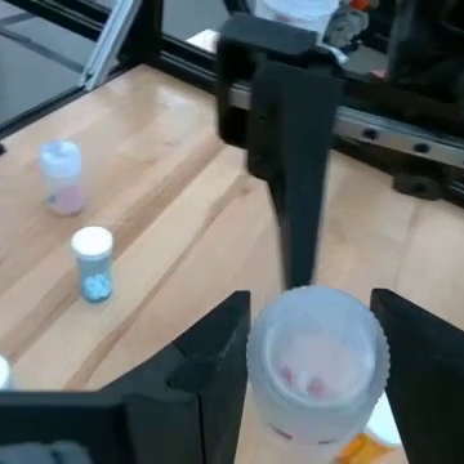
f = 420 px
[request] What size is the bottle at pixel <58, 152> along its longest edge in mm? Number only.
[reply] 64
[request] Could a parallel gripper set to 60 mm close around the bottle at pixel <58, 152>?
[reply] Yes.
